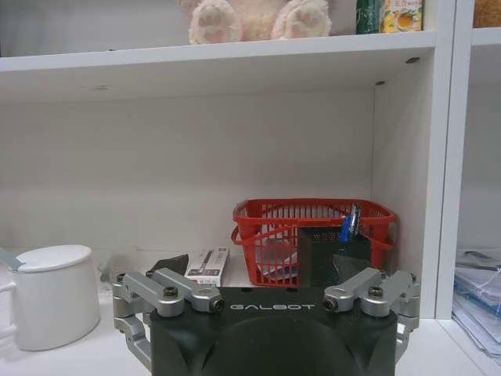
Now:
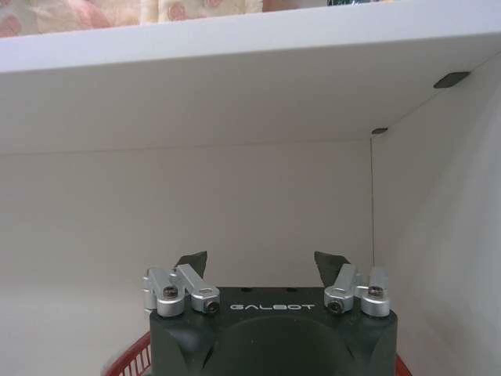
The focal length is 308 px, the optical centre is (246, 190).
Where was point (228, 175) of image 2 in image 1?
[285, 110]
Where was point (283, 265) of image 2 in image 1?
[318, 166]
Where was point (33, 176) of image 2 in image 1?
[154, 113]
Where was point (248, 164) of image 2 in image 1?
[298, 104]
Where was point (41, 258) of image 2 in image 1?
[162, 166]
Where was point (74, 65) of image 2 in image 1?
[258, 54]
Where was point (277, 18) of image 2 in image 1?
[344, 38]
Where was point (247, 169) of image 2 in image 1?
[297, 107]
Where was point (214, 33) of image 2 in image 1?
[319, 43]
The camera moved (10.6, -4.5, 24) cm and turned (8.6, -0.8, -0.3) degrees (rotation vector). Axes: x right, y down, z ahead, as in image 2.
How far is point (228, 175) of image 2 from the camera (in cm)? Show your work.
Same point in image 1: (285, 110)
Lens distortion: small
Without the rotation = (285, 110) rotated by (-8.6, 0.8, 0.3) degrees = (289, 158)
Shift in x = 289 - 228 = 61 px
Pixels from centre = 289 - 246 = 43 px
Depth = (focal length * move right - pixels from centre * move ahead) / shift = (308 * 10.6 - 43 * 24) / 61 = (3264.8 - 1032) / 61 = 2232.8 / 61 = 36.6 cm
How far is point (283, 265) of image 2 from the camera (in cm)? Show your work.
Same point in image 1: (318, 166)
Lens distortion: small
Without the rotation = (318, 166) rotated by (-8.6, 0.8, 0.3) degrees = (323, 213)
Shift in y = 213 - 265 = -52 px
Pixels from centre = 213 - 190 = 23 px
Depth = (focal length * move down - pixels from centre * move ahead) / shift = (308 * (-4.5) - 23 * 24) / (-52) = (-1386 - 552) / (-52) = -1938 / (-52) = 37.3 cm
